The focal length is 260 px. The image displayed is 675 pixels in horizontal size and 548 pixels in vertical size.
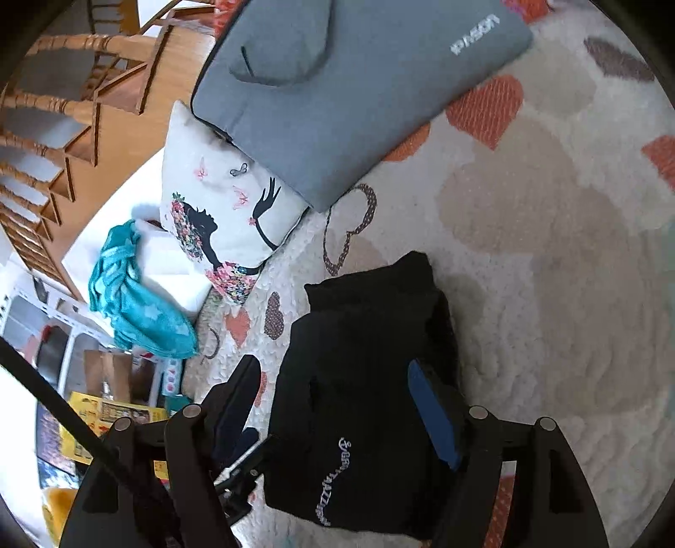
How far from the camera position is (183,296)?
69.5cm

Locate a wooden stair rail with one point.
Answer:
(63,105)

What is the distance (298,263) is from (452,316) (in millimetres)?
280

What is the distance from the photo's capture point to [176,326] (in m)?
0.690

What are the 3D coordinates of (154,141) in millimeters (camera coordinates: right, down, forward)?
(-473, -393, 476)

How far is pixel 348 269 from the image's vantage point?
274mm

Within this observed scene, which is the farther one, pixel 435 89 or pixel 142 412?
pixel 142 412

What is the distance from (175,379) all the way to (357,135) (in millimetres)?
834

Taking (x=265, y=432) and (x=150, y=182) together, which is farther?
(x=150, y=182)

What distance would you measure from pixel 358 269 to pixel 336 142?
0.526 ft

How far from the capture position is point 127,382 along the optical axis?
0.756 m

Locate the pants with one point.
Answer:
(367, 379)

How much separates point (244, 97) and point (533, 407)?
0.419 metres

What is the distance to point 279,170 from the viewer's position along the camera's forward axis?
331 mm

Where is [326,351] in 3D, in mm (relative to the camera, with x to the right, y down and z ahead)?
(-6, 46, 193)

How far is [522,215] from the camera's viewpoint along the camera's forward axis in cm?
12.7

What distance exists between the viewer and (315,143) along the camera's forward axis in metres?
0.286

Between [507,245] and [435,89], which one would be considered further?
[435,89]

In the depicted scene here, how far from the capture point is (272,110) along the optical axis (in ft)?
0.878
